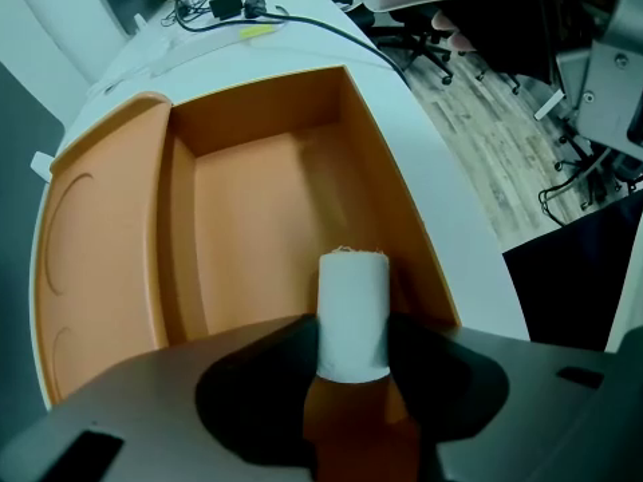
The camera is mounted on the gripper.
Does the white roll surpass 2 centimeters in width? Yes.
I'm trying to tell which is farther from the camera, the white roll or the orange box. Of the white roll and the orange box, the camera is farther from the orange box.
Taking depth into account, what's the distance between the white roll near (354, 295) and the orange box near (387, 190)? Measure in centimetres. The direct distance between the white roll and the orange box works out to 6.0 centimeters.
